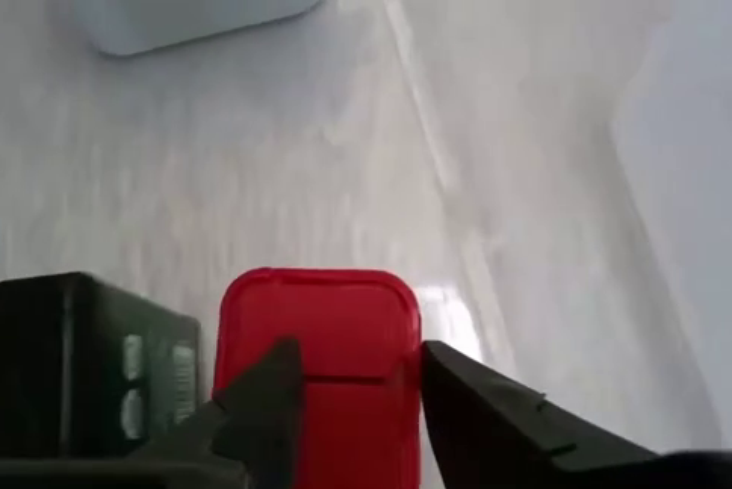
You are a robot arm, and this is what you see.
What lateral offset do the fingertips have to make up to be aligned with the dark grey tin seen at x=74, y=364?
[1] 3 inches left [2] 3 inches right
[1]
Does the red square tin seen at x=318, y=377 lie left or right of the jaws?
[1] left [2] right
[1]
